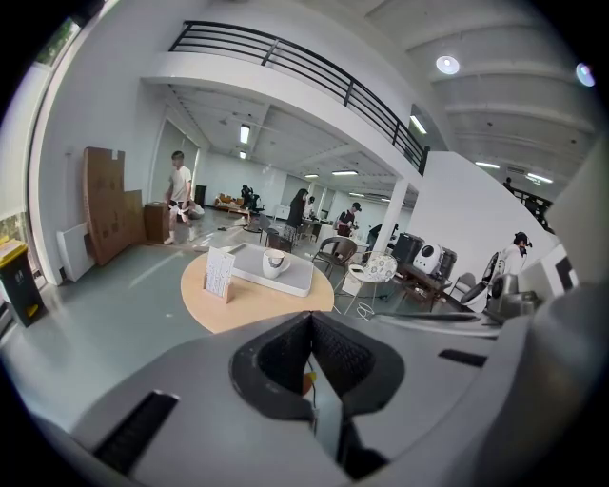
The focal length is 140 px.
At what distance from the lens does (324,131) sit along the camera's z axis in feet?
8.308

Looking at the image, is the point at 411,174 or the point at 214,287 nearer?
the point at 214,287

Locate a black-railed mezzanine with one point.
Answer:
(314, 69)

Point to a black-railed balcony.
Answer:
(286, 62)

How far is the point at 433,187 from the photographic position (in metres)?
3.064

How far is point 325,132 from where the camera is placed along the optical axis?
2557 millimetres

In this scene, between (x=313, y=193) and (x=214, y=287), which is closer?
(x=214, y=287)

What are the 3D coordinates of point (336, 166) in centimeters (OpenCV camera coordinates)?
(105.0, -266.5, 459.5)

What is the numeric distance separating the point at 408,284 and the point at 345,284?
100.4cm

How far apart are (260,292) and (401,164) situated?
3845 millimetres

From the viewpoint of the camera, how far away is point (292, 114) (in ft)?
6.985

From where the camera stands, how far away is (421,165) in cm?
329.3

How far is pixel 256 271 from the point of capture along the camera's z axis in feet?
1.748

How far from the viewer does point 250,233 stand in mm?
3863

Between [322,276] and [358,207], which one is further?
[358,207]

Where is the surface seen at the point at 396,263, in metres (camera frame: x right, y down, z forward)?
(0.962, 0.220, 1.381)

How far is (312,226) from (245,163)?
3.537 metres

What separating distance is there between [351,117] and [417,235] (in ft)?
10.941

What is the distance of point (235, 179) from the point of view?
4.885 meters
